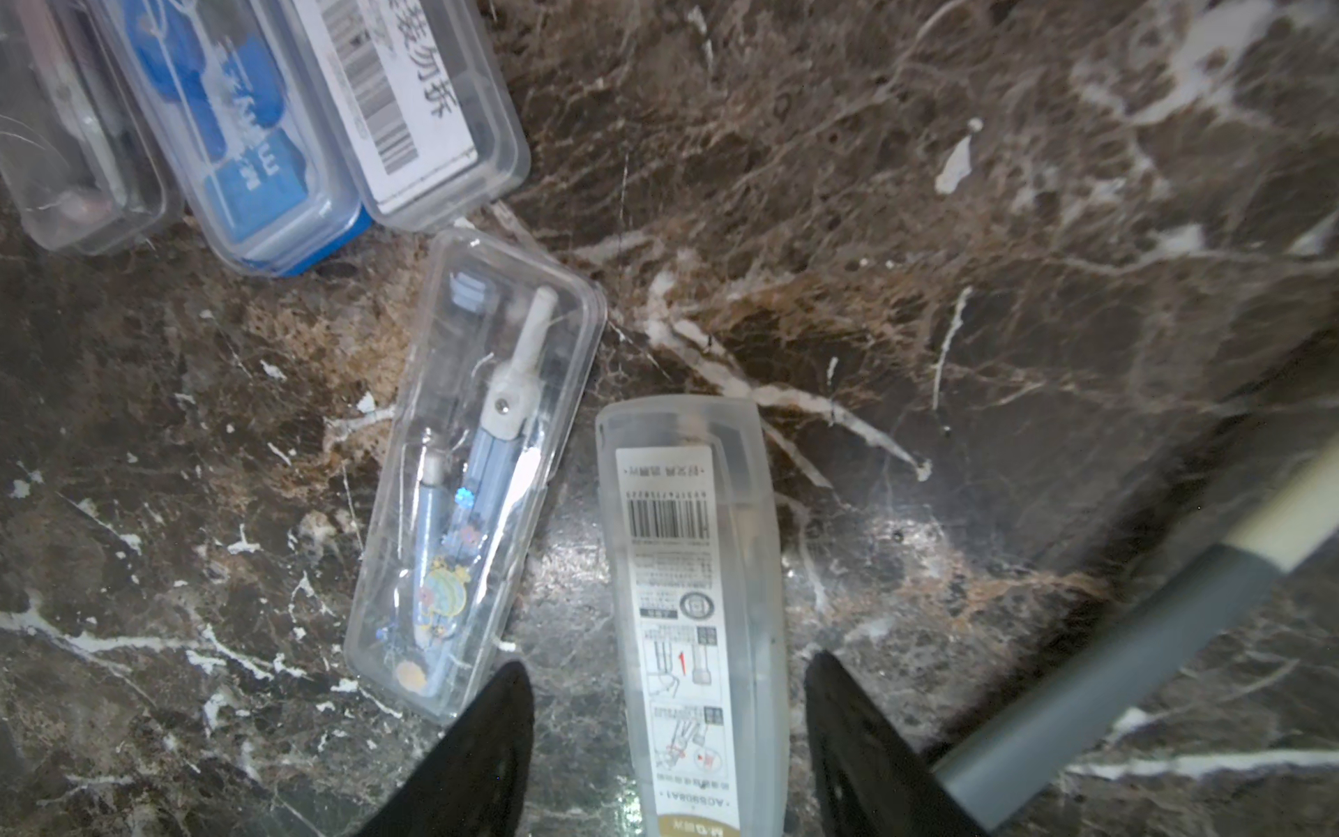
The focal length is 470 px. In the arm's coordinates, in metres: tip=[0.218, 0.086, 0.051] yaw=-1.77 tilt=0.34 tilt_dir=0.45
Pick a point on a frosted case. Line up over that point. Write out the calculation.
Frosted case: at (695, 545)
Where the gripper would land: (689, 610)
Gap right in the image ≈ 0.002 m
Gap up in the image ≈ 0.017 m
Image right, in the arm's axes = (cos(yaw), sin(yaw)) = (cos(-1.77), sin(-1.77)) = (-0.198, -0.980)
Image up, in the arm's axes = (-sin(yaw), cos(yaw)) = (0.980, -0.198)
Move = gap right × image right + gap up × image up = 0.002 × (-0.198, -0.980) + 0.017 × (0.980, -0.198) = (0.016, -0.005) m
Goal = tip + move = (0.218, 0.086) + (0.016, -0.005) = (0.234, 0.081) m
Distance to move = √(0.016² + (-0.005)²) = 0.017 m
Lined up before the move (within 0.02 m)? 0.017 < 0.02, so yes
